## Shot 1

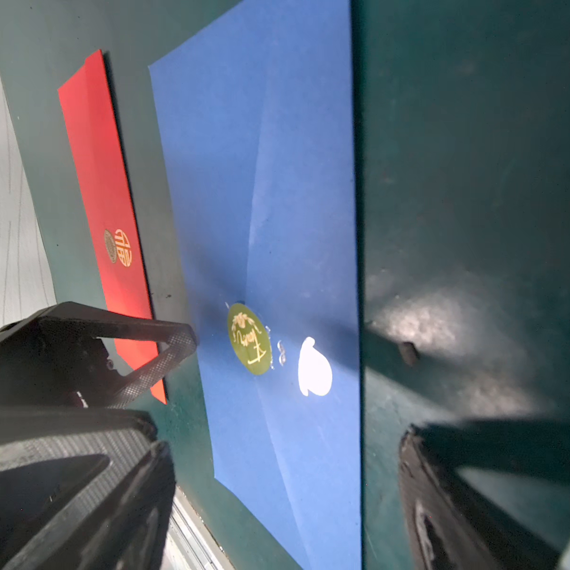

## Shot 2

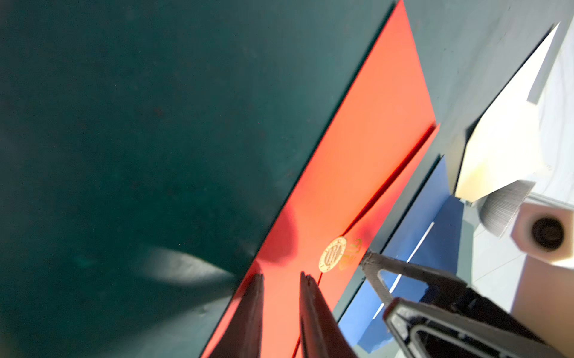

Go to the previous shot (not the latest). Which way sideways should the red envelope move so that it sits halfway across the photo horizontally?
right
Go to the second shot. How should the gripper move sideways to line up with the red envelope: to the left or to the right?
right
